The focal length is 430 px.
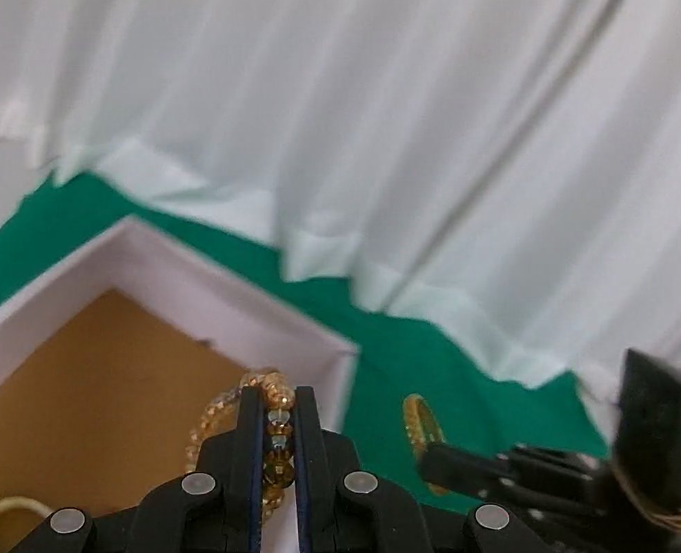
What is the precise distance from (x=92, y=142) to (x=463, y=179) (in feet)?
1.919

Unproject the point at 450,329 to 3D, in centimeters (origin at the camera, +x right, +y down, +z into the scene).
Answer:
(21.5, 10.1, 80.1)

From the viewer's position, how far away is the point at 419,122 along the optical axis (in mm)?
614

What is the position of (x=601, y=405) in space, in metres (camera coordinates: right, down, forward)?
(0.784, 0.361, 1.038)

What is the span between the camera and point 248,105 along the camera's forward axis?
23.06 inches

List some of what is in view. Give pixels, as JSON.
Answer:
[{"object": "amber bead necklace", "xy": [271, 386]}]

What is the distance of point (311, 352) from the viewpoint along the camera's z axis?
477 mm

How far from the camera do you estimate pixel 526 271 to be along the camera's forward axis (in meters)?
0.728

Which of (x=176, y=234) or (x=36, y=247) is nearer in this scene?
(x=36, y=247)

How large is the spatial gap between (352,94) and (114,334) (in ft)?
1.481

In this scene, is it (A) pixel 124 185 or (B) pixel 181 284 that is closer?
(B) pixel 181 284

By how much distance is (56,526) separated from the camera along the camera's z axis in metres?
0.053

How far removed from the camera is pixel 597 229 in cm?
65.8

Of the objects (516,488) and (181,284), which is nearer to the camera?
(516,488)

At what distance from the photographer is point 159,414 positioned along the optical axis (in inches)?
15.39

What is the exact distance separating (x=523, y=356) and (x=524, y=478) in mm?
631

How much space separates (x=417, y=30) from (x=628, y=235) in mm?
527

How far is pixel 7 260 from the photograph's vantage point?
1.366 ft
